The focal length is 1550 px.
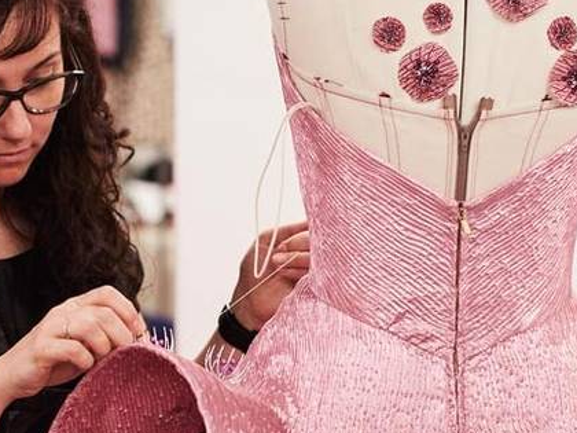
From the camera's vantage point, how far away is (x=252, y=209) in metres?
2.57

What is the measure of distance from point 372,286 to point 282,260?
0.76 feet

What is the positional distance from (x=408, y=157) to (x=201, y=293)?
124cm

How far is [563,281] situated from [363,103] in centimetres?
25

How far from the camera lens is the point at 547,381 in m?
1.38

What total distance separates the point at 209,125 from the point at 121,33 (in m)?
1.00

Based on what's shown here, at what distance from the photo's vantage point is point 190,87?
2.58m

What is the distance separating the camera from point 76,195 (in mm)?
1616

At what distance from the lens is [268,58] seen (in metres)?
2.57

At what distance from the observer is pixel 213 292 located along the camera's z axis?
263 cm

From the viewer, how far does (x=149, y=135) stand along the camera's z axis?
3.62m

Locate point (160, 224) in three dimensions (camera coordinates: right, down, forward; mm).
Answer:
(-312, 20, 3755)

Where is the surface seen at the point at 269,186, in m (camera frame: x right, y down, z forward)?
(-0.03, -0.05, 2.55)

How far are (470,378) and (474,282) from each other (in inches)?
3.5

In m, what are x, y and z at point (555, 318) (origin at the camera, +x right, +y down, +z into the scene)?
(0.25, 0.09, 1.43)

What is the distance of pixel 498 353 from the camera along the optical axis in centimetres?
139

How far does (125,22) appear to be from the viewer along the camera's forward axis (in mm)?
3522

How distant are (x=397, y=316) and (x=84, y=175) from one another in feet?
1.35
